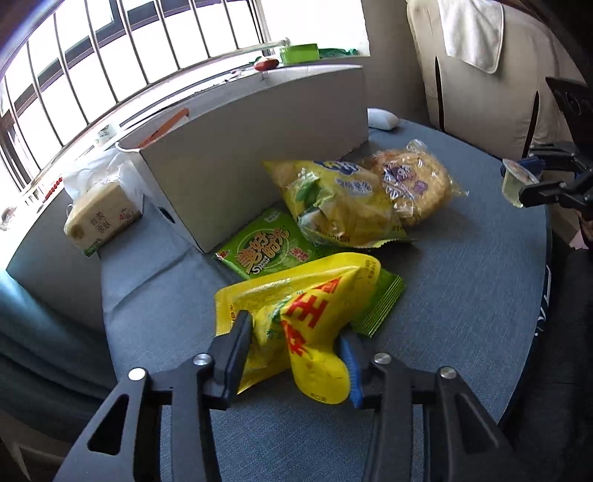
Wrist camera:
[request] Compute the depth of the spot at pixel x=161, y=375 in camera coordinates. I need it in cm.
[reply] 6.8 cm.
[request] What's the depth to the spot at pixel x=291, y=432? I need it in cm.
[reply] 10.7 cm.
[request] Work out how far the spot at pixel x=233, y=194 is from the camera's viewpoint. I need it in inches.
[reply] 7.7 in.
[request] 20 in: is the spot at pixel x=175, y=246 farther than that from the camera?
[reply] Nope.
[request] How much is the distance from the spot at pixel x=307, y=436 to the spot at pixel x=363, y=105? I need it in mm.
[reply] 357 mm.
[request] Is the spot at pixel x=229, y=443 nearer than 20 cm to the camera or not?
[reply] Yep.
